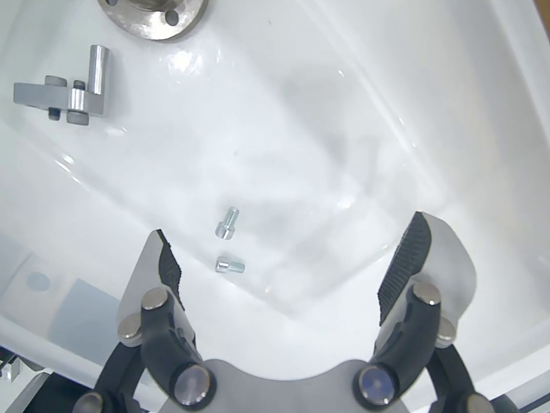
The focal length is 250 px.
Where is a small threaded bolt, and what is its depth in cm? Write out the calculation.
Pixel: (225, 264)
Endpoints: (216, 263), (244, 269)
Size in the image = sqrt((244 - 216)**2 + (269 - 263)**2) = 29 px
Physical size ~ 2.3 cm
Distance from the camera = focal length * physical size / size in the image = 250 * 2.3 / 29 = 19.8 cm
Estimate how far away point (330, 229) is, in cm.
19.0
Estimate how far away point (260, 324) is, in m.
0.235
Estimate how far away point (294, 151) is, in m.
0.160
